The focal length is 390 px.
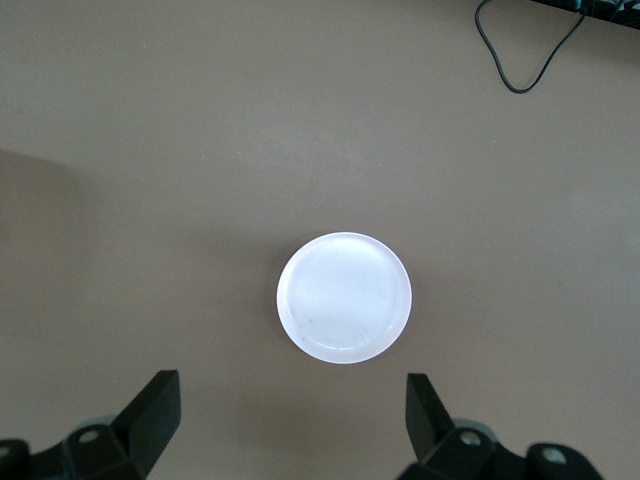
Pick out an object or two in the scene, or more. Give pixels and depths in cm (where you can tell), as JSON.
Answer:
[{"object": "loose black cable", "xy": [519, 91]}, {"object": "pale pink plate", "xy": [345, 296], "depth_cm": 54.2}]

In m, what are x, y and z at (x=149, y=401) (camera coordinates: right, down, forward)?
(-0.056, 0.052, 0.124)

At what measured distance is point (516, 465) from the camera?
0.101 m

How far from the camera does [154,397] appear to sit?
127 mm

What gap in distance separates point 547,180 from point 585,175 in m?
0.054

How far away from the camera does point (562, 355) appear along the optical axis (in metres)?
0.563

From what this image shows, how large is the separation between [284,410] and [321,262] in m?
0.228

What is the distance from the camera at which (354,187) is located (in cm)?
53.3

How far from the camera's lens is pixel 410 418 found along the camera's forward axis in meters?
0.142

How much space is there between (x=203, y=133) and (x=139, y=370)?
350 millimetres

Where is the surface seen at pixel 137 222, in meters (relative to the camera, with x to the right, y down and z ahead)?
(-0.256, -0.026, 0.533)

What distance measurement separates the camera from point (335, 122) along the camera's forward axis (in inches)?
20.60

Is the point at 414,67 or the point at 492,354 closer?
the point at 414,67

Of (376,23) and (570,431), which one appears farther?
(570,431)

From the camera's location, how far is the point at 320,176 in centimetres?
53.0

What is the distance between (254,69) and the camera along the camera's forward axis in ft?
1.688

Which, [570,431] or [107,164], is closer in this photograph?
[107,164]

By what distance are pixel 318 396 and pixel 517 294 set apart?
32.3 cm
